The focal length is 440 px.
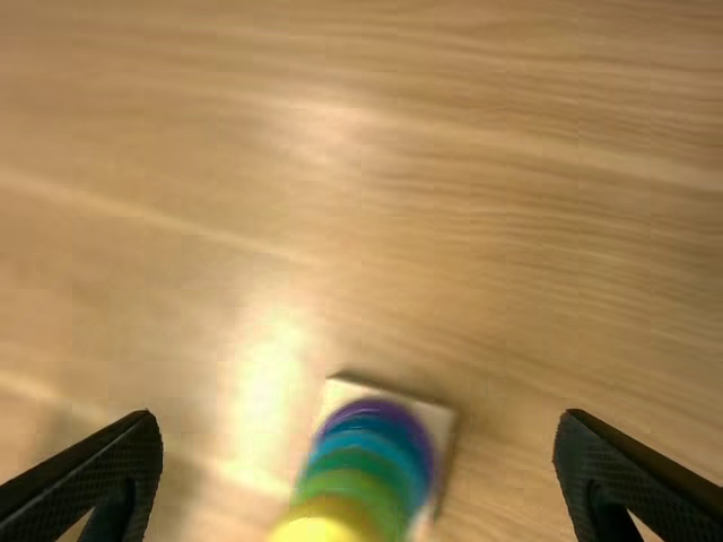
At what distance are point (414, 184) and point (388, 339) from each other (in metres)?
0.11

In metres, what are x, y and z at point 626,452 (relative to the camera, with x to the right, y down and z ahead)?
(0.044, 0.029, 0.070)

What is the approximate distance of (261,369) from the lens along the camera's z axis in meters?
0.32

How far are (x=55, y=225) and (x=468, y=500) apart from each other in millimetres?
380

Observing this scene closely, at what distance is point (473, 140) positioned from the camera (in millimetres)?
295

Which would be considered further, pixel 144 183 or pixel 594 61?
pixel 144 183

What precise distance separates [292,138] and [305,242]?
0.255ft

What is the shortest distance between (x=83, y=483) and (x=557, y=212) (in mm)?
285

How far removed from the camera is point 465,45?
0.30 meters

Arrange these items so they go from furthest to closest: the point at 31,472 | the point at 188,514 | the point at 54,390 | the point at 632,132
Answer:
1. the point at 54,390
2. the point at 188,514
3. the point at 632,132
4. the point at 31,472

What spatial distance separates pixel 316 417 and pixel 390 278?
11.0 cm

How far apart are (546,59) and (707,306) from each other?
186 mm

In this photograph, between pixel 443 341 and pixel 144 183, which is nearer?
pixel 443 341

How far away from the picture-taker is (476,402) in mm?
287

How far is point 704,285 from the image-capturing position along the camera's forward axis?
0.26 metres

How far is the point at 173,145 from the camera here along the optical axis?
1.117 feet

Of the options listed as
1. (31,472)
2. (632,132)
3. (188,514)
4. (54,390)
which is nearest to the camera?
(31,472)

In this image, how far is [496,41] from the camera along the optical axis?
295mm

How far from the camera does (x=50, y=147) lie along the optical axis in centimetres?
36.4

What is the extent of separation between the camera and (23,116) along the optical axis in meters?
0.37

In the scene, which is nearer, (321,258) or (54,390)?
(321,258)

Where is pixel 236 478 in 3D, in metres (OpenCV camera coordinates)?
(-0.086, 0.150, 0.317)

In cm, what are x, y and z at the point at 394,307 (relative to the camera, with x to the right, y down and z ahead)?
(2.8, 2.4, 30.1)
